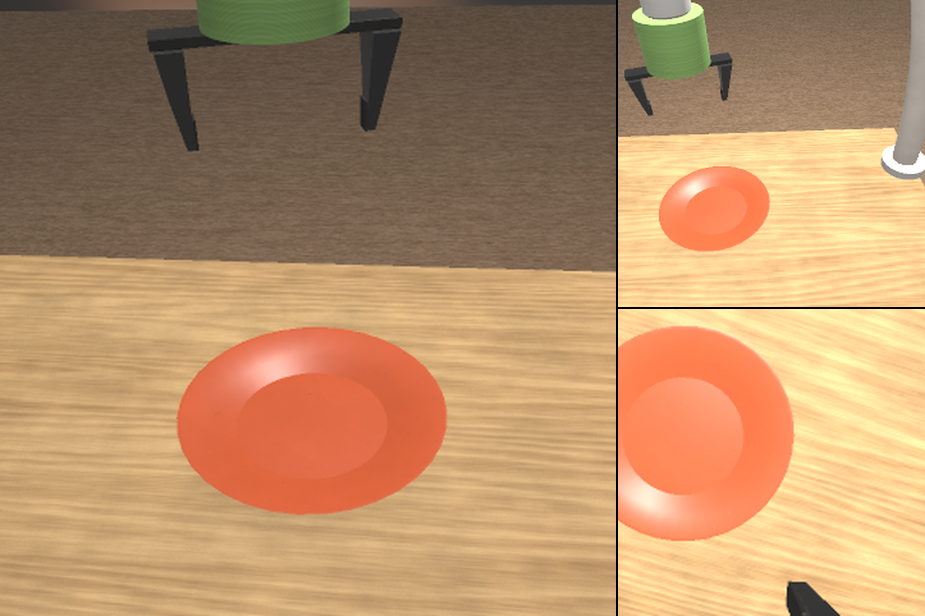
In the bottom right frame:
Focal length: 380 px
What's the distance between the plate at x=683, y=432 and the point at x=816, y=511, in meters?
0.159 meters
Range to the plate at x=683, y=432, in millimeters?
346 millimeters
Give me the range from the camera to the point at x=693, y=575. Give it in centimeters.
39.8 centimeters
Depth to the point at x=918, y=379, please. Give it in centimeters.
38.9 centimeters
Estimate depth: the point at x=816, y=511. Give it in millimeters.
407 millimeters
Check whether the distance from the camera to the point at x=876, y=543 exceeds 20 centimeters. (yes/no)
yes
